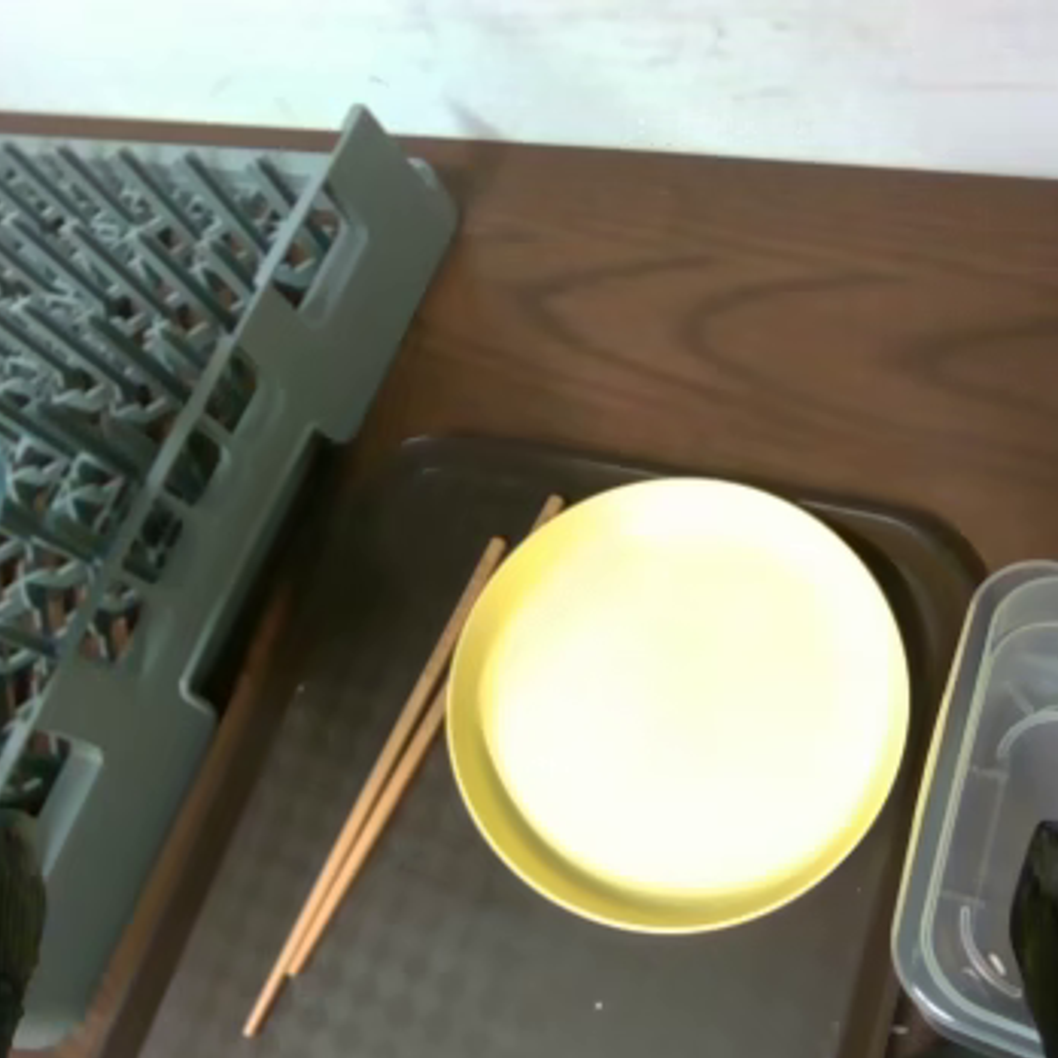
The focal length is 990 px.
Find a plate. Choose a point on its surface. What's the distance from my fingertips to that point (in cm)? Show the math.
Where the fingertips would meet: pixel (512, 905), depth ≈ 9.5 cm
Plate: pixel (682, 664), depth ≈ 41.3 cm
Ahead = object depth − fingertip depth = 41.3 − 9.5 = 31.8 cm
Right of the fingertips ≈ 7.0 cm
Down from the fingertips ≈ 1.6 cm
Distance = √(ahead² + right² + down²) = √(31.8² + 7.0² + 1.6²) = 32.6 cm
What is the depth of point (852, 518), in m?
0.42
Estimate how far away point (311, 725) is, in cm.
46.4
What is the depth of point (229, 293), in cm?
60.7
